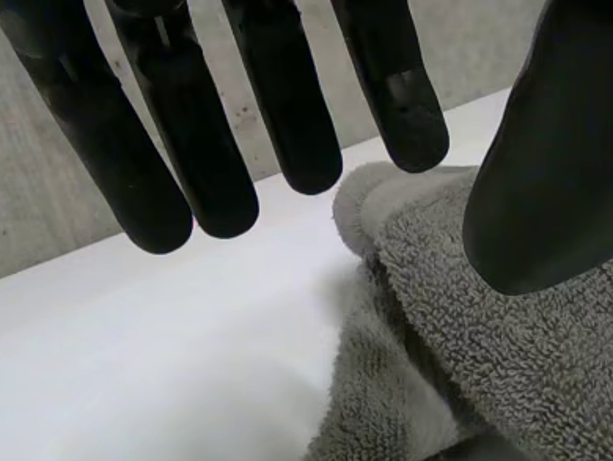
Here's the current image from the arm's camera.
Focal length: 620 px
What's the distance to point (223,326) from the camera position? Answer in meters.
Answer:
Approx. 0.355 meters.
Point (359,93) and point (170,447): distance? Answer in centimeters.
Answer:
Approx. 55.7 centimeters.
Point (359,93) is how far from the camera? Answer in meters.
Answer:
Approx. 0.738 meters.
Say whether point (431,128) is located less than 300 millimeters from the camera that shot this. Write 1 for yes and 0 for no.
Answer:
1
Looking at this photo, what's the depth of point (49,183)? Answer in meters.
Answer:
Approx. 0.588 meters.
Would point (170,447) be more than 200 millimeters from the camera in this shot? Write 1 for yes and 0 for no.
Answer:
1
